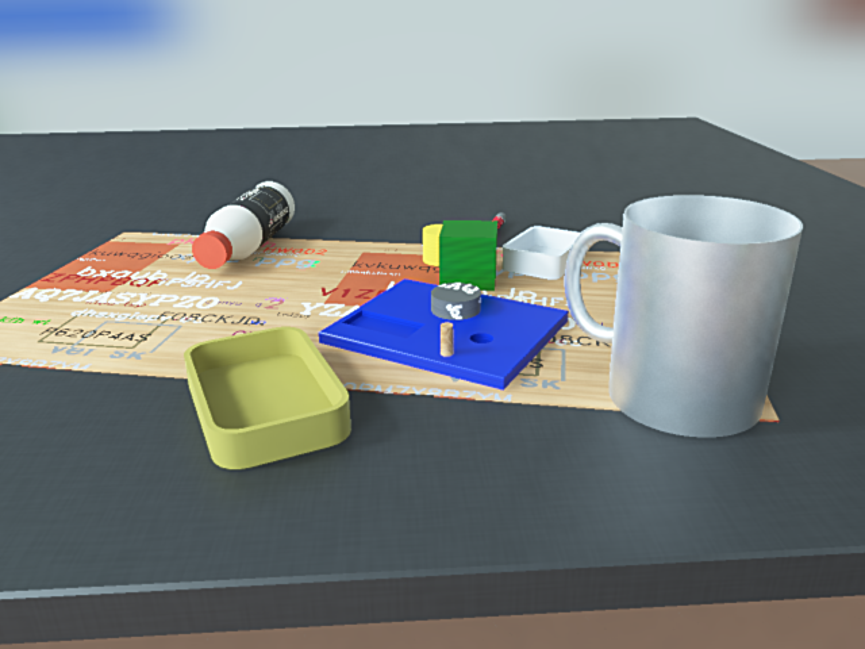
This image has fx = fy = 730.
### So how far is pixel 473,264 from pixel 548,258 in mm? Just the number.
66

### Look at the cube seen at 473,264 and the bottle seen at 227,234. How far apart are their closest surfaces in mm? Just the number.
166

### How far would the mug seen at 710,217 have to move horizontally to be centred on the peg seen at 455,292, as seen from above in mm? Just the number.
171

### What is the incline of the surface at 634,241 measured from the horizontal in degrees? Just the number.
90

